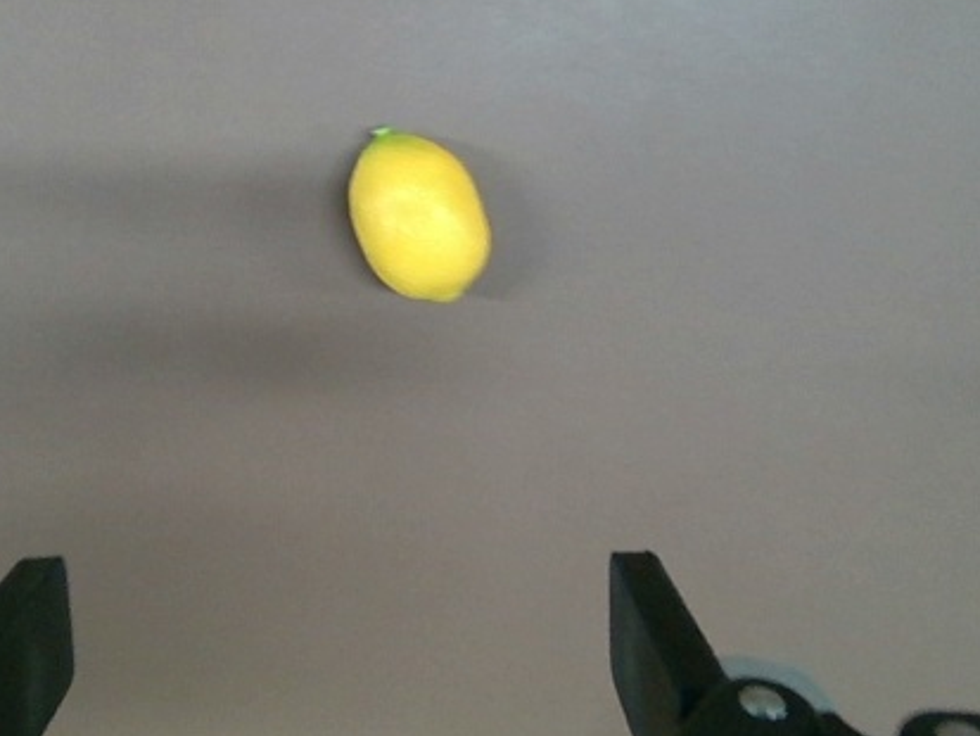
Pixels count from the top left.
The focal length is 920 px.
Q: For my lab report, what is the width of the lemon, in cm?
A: 6.4 centimeters, roughly.
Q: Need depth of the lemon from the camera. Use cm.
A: Roughly 42.7 centimeters.
